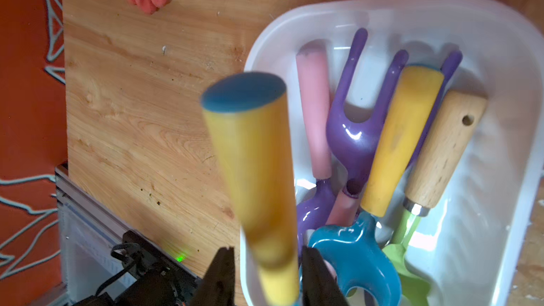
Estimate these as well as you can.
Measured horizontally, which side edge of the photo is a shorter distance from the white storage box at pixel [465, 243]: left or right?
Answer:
Right
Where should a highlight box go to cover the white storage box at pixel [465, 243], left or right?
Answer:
Right
